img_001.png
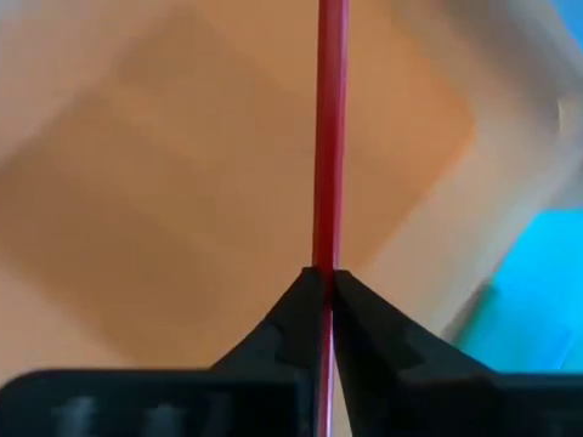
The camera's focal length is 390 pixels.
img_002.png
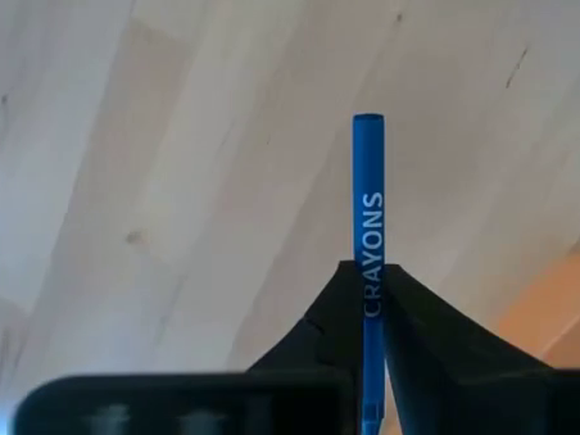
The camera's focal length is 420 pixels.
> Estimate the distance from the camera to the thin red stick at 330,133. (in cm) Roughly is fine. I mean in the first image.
9
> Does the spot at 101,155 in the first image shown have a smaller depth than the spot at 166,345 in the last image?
Yes
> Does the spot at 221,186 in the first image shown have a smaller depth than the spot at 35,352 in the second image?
Yes
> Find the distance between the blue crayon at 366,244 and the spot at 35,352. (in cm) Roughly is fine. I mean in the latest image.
32
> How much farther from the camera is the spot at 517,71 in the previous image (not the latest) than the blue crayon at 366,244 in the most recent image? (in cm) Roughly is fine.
12
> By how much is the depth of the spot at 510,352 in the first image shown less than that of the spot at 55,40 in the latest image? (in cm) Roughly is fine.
6
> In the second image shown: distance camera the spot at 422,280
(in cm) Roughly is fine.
23
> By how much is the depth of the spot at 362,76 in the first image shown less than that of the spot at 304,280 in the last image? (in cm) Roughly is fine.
4
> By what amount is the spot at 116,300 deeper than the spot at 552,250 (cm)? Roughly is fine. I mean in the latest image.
9
